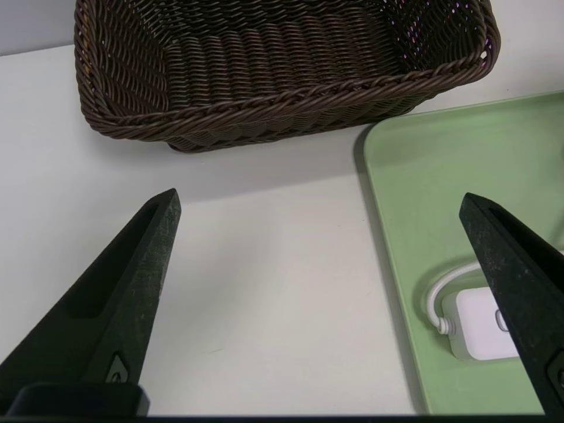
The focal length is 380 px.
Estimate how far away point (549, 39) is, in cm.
38.0
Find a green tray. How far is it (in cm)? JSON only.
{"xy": [494, 150], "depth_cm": 33.8}
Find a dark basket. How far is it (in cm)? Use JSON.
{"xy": [210, 74], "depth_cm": 37.5}
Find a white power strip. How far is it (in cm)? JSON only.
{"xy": [482, 342], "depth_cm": 25.5}
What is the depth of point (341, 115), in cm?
31.7
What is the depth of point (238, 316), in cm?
30.3
